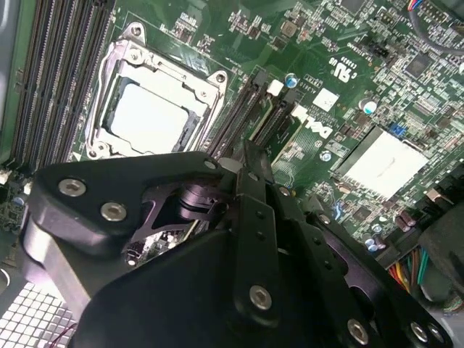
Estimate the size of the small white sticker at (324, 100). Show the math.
Real size ~ 1.1 cm
Edge pixels: (320, 107), (330, 92)
Apparent size = sqrt((330 - 320)**2 + (107 - 92)**2) = 18 px
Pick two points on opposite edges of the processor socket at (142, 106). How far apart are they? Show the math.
Real size ~ 7.6 cm
Edge pixels: (98, 81), (203, 140)
Apparent size = sqrt((203 - 98)**2 + (140 - 81)**2) = 120 px
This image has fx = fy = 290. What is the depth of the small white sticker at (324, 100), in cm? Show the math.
Distance from the camera = focal length * real size / apparent size = 290 * 1.1 / 18 = 17.7 cm
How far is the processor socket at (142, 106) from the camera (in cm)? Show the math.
Distance from the camera = focal length * real size / apparent size = 290 * 7.6 / 120 = 18.4 cm
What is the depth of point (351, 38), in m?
0.168
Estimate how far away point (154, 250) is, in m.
0.262
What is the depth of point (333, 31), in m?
0.167
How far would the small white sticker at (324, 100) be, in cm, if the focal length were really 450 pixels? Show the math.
Distance from the camera = focal length * real size / apparent size = 450 * 1.1 / 18 = 27.5 cm
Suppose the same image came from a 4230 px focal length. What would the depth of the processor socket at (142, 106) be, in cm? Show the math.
Distance from the camera = focal length * real size / apparent size = 4230 * 7.6 / 120 = 267.9 cm
